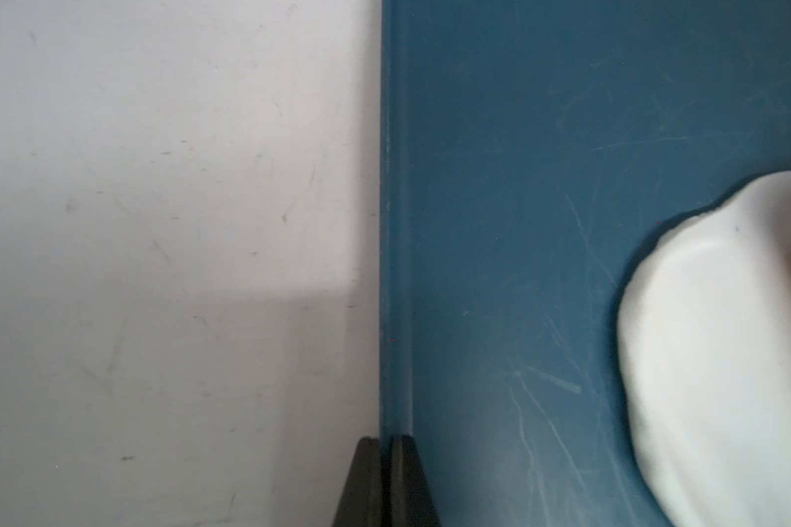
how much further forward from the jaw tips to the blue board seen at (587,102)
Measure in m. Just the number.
0.061
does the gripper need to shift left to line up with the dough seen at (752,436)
no
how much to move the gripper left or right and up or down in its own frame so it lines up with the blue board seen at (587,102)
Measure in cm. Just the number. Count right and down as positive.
+6.6, -8.2
